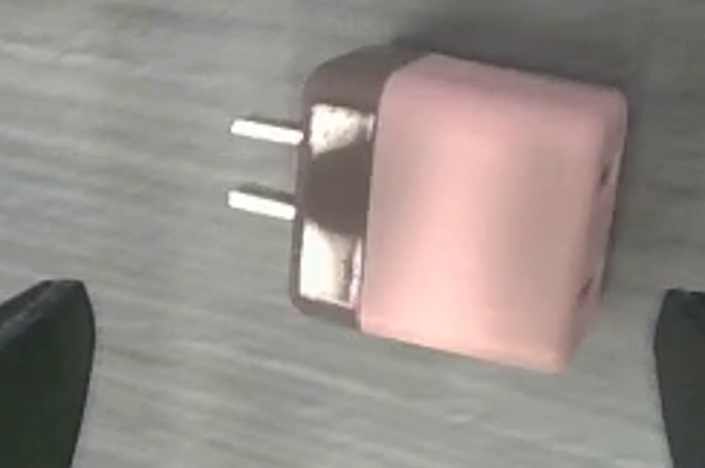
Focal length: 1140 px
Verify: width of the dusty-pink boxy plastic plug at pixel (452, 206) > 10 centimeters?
No.

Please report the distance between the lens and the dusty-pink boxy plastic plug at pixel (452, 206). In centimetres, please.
Around 16 centimeters.

